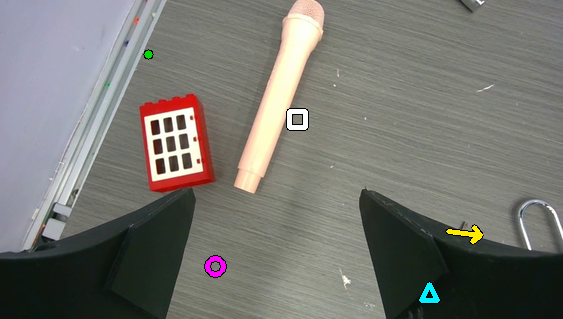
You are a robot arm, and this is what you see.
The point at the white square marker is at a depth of 14 inches.
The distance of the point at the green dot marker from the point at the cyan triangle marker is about 15 inches.
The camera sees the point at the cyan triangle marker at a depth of 3 inches.
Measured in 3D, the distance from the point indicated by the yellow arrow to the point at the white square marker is 10 inches.
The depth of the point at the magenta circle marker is 13 inches.
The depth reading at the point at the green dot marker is 14 inches.
